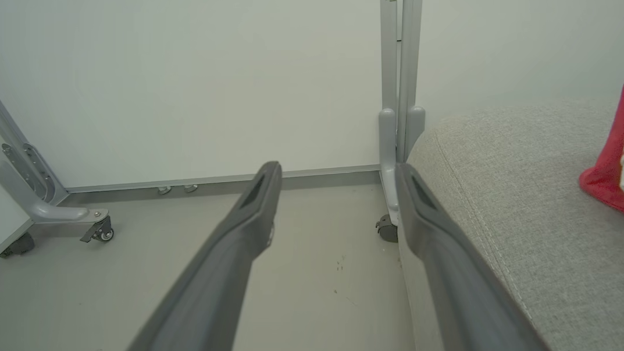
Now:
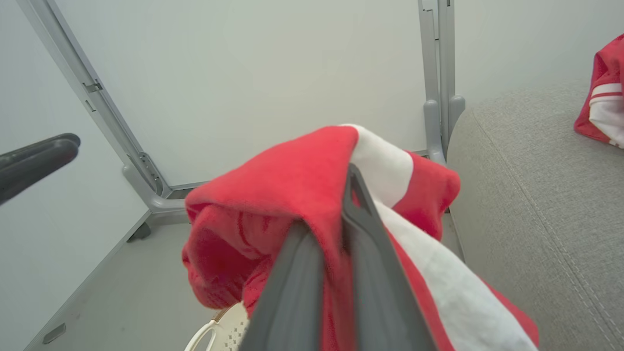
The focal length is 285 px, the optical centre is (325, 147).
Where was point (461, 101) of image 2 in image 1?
[421, 113]
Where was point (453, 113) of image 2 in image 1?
[411, 126]
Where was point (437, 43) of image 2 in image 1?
[398, 45]
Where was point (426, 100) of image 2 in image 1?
[382, 108]
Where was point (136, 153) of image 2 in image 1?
[20, 145]
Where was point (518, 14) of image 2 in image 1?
[493, 19]
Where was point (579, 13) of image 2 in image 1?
[558, 26]
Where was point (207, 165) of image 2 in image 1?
[113, 165]
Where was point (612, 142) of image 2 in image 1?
out of view
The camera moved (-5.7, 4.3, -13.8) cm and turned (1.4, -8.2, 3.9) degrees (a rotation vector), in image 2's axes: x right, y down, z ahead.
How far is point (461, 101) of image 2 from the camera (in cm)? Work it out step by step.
Match in image 1: (421, 113)
Lens distortion: small
Without the rotation = (421, 113) rotated by (-1.4, 8.2, -3.9) degrees = (466, 110)
Shift in y = 110 - 101 = 9 px, too small to triangulate
Estimated depth ~ 76.5 cm
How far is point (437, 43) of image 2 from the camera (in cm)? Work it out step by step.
Match in image 1: (398, 45)
Lens distortion: small
Without the rotation = (398, 45) rotated by (-1.4, 8.2, -3.9) degrees = (435, 42)
Shift in x = 435 - 437 = -2 px, too small to triangulate
Estimated depth ~ 71.7 cm
